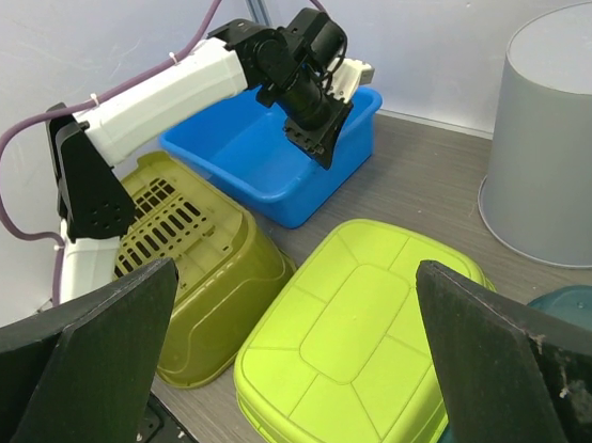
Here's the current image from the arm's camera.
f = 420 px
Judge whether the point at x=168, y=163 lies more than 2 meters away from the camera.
no
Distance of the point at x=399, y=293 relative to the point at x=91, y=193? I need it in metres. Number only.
0.385
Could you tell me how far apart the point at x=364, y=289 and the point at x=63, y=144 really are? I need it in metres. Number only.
0.392
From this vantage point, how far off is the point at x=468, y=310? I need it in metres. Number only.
0.103
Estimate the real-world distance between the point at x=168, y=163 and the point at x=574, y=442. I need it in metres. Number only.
0.748
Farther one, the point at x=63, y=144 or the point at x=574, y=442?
point at x=63, y=144
